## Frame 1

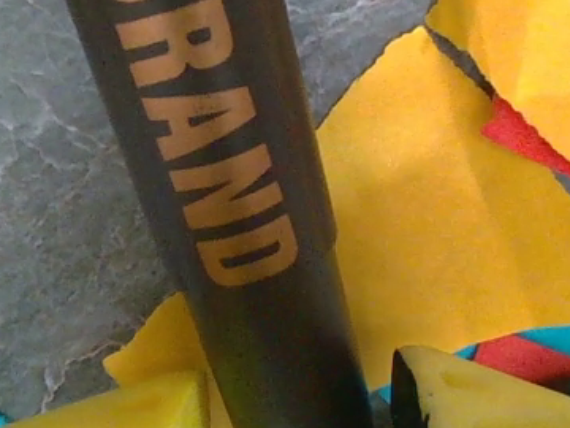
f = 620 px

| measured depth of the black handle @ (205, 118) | 64 mm. |
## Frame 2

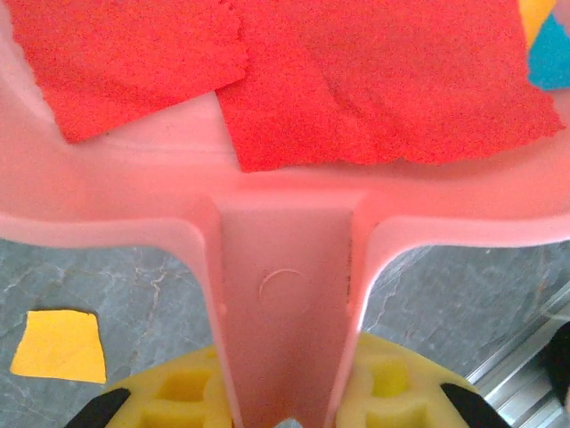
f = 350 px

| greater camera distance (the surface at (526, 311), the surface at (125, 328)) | The surface at (526, 311). |
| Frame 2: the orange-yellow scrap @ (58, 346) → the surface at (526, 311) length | 393 mm. |
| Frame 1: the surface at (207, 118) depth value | 64 mm. |
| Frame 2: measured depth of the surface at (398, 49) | 67 mm. |
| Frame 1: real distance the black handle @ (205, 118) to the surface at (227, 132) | 3 mm. |
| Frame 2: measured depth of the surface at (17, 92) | 67 mm. |
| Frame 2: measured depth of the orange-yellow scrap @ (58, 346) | 258 mm. |
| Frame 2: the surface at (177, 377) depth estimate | 69 mm. |
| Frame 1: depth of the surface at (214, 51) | 62 mm. |
